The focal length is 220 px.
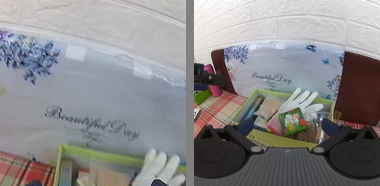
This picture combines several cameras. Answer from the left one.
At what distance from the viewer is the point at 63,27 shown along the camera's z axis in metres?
0.333

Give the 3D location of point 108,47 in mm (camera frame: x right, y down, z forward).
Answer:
(24, -74, 340)

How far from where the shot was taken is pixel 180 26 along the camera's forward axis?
0.310 m

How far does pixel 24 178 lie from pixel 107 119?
7.87 inches

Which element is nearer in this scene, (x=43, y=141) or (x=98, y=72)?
(x=98, y=72)

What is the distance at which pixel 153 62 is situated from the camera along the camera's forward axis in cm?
34.2

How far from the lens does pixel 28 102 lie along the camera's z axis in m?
0.371

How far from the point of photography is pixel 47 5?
1.044ft

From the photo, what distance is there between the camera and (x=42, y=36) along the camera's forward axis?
0.340 m

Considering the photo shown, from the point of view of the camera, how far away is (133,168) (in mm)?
374

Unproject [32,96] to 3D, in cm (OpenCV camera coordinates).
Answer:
(-10.4, 0.5, 36.5)

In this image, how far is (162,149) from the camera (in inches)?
15.28

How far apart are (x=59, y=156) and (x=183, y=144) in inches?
9.16

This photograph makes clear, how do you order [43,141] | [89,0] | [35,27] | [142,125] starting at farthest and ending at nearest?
1. [43,141]
2. [142,125]
3. [35,27]
4. [89,0]

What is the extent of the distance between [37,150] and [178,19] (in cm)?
36.3

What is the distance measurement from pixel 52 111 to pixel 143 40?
0.197m

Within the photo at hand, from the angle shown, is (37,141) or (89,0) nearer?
(89,0)

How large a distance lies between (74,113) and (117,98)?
0.262 feet

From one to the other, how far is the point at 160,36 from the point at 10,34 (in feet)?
0.785

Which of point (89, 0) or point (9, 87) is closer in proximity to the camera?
point (89, 0)

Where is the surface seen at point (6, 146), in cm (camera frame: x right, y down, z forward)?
(-18.9, 11.1, 43.2)

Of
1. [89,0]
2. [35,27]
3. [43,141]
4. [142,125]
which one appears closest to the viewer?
[89,0]

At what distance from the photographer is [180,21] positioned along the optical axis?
0.307 metres
